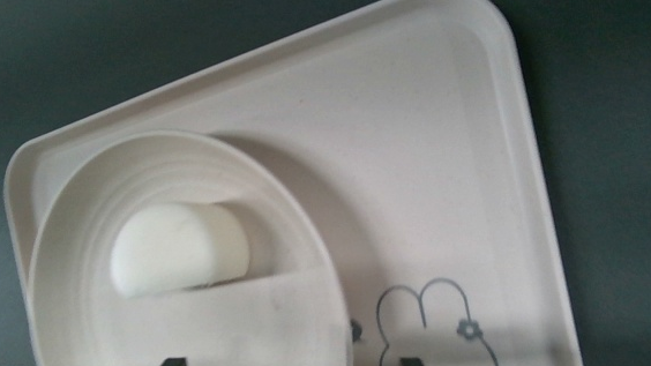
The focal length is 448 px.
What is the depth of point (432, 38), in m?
0.19
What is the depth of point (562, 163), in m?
0.17
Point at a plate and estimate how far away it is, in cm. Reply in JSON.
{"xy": [322, 280], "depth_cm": 21.2}
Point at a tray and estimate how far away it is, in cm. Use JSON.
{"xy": [461, 118], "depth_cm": 18.4}
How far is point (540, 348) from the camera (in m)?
0.17
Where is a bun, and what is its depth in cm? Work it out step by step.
Location: (179, 248)
Edges: (111, 256), (245, 234)
Size in the image = √((245 - 111)² + (256 - 234)²) = 136 px
Real size ≈ 6.2 cm
Distance from the camera = focal length × real size / size in the image = 448 × 6.2 / 136 = 20.4 cm
